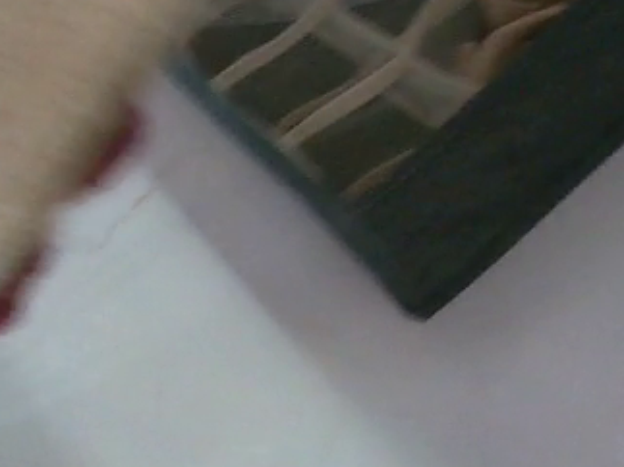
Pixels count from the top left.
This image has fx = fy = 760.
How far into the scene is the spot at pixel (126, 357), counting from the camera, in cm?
Looks like 43.3 cm.

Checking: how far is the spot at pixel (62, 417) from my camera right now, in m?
Around 0.432 m.

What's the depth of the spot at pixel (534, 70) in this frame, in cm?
About 28.7 cm from the camera.

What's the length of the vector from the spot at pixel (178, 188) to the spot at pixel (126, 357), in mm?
Around 111 mm, point to point.

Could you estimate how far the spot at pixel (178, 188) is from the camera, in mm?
The depth is 476 mm.

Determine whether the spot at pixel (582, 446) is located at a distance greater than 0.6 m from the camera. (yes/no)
no

